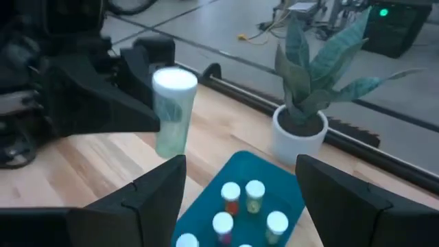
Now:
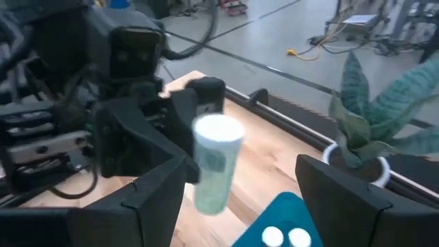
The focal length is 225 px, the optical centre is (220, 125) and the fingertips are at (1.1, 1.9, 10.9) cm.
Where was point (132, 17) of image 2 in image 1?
out of view
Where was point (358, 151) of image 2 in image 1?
[302, 104]
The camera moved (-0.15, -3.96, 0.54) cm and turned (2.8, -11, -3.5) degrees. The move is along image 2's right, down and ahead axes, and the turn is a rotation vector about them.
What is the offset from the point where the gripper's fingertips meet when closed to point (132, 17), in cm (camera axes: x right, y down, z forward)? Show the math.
In image 1: out of view, so can't triangulate
Depth ≈ 17.9 cm
Right of the camera = (x - centre x) · depth / focal length = (132 - 220) · 17.9 / 225 = -7.0 cm
Down from the camera = (y - centre y) · depth / focal length = (17 - 125) · 17.9 / 225 = -8.6 cm
From the fingertips = (right, down, depth) - fingertips = (-7.0, -8.6, 17.9) - (1.1, 1.9, 10.9) = (-8.1, -10.5, 7.0) cm
Would closing now pinch that exact spot? no
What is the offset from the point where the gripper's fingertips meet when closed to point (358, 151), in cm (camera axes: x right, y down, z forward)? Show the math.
In image 1: (302, 104)
Lens distortion: small
Corrected for the turn = (302, 104) rotated by (-2.8, 11, 3.5) degrees = (356, 121)
Disparity in y = 121 - 151 = -30 px
Pixels from centre = 121 - 125 = -4 px
Depth = (focal length · move down - pixels from centre · move ahead) / disparity = (225 · (-3.96) - (-4) · 0.54) / (-30) = (-891 - (-2.16)) / (-30) = -888.84 / (-30) = 29.6 cm
Right of the camera ≈ 18.4 cm
Down from the camera ≈ 3.4 cm
From the fingertips = (right, down, depth) - fingertips = (18.4, 3.4, 29.6) - (1.1, 1.9, 10.9) = (17.3, 1.5, 18.7) cm
Would closing now pinch that exact spot? no
